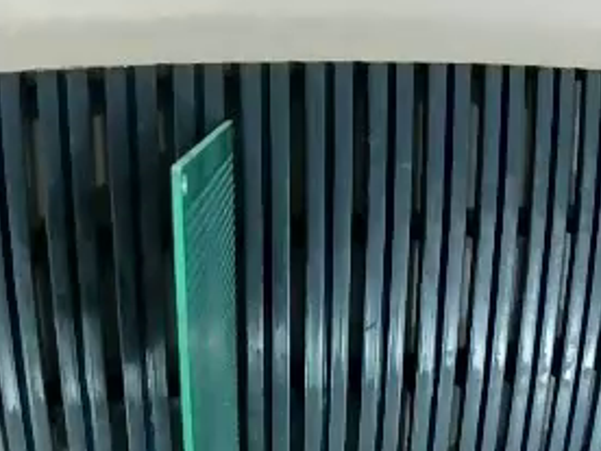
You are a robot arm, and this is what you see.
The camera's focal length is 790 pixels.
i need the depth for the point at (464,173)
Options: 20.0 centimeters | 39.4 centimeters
20.0 centimeters

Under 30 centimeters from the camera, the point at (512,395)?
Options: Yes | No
Yes

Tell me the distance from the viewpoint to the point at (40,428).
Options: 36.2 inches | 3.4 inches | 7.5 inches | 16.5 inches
7.5 inches

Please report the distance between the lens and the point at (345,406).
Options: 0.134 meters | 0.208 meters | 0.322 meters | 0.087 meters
0.208 meters

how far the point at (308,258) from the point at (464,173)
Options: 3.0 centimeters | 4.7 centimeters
4.7 centimeters

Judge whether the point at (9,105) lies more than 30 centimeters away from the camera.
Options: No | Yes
No

